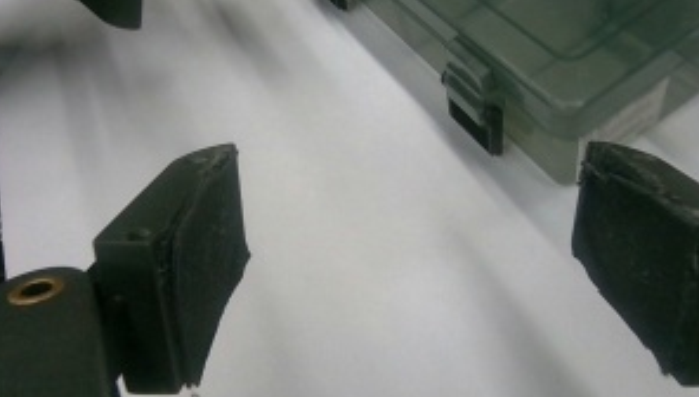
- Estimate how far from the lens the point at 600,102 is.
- about 5.4 inches
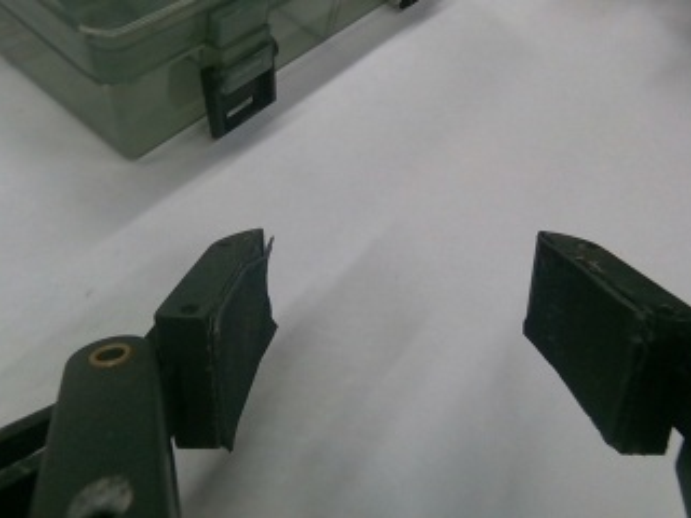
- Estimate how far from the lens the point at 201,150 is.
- about 6.0 inches
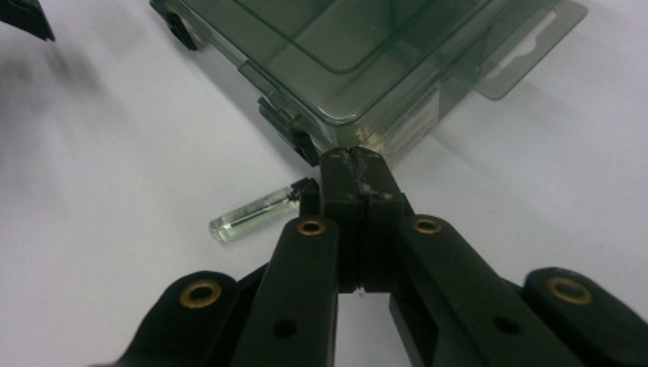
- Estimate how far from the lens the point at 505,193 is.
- about 4.9 inches
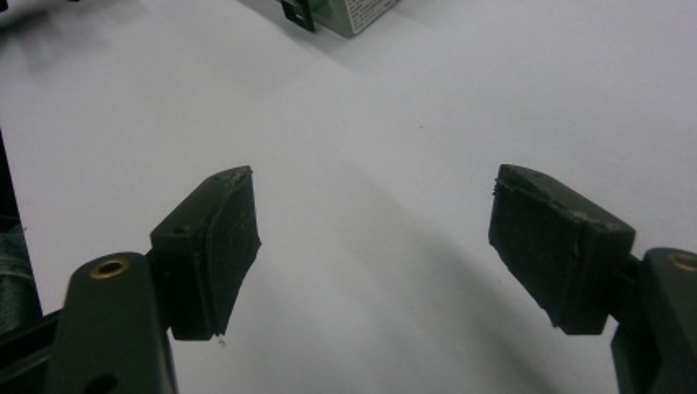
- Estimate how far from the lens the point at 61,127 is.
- about 9.6 inches
